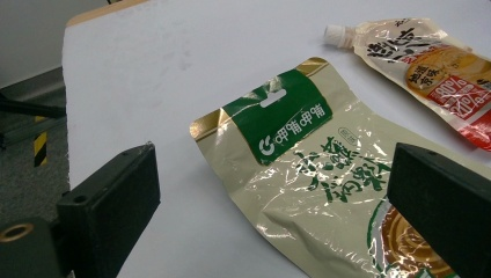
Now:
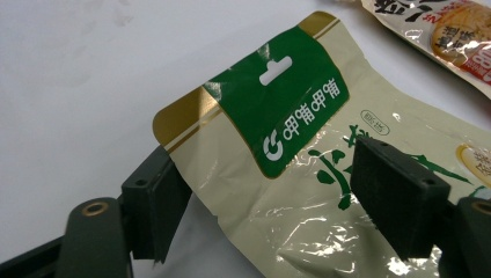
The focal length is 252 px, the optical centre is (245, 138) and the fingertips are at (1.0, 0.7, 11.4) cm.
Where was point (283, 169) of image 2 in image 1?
[273, 161]
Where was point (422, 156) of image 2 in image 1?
[382, 163]
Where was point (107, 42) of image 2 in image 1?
[174, 80]
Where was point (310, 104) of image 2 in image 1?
[299, 121]
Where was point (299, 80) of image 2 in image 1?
[291, 104]
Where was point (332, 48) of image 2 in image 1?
[321, 83]
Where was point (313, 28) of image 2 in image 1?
[307, 69]
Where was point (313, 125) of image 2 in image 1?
[299, 135]
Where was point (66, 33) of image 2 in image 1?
[150, 75]
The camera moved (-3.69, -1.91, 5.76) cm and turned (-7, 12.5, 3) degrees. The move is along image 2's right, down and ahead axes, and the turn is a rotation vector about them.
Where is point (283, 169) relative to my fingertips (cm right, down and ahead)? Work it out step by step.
Match in image 1: (273, 161)
Lens distortion: small
With the camera's turn undone = (273, 161) rotated by (7, -12.5, -3) degrees = (218, 130)
Parallax in x = 218 - 283 = -65 px
Pixels from centre = 218 - 245 = -27 px
Depth = (focal length * move right - pixels from centre * move ahead) / parallax = (252 * (-3.69) - (-27) * 5.76) / (-65) = (-929.88 - (-155.52)) / (-65) = -774.36 / (-65) = 11.9 cm
Right of the camera = (x - centre x) * depth / focal length = (283 - 245) * 11.9 / 252 = 1.8 cm
Down from the camera = (y - centre y) * depth / focal length = (169 - 138) * 11.9 / 252 = 1.5 cm
From the fingertips = (right, down, depth) - fingertips = (1.8, 1.5, 11.9) - (1.0, 0.7, 11.4) = (0.8, 0.8, 0.5) cm
Between the fingers? yes
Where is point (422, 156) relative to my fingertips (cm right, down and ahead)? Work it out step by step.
Match in image 1: (382, 163)
Lens distortion: small
With the camera's turn undone = (382, 163) rotated by (7, -12.5, -3) degrees = (317, 126)
Parallax in x = 317 - 422 = -105 px
Pixels from centre = 317 - 245 = 72 px
Depth = (focal length * move right - pixels from centre * move ahead) / parallax = (252 * (-3.69) - 72 * 5.76) / (-105) = (-929.88 - 414.72) / (-105) = -1344.6 / (-105) = 12.8 cm
Right of the camera = (x - centre x) * depth / focal length = (422 - 245) * 12.8 / 252 = 9.0 cm
Down from the camera = (y - centre y) * depth / focal length = (156 - 138) * 12.8 / 252 = 0.9 cm
From the fingertips = (right, down, depth) - fingertips = (9.0, 0.9, 12.8) - (1.0, 0.7, 11.4) = (8.0, 0.2, 1.4) cm
Between the fingers? no
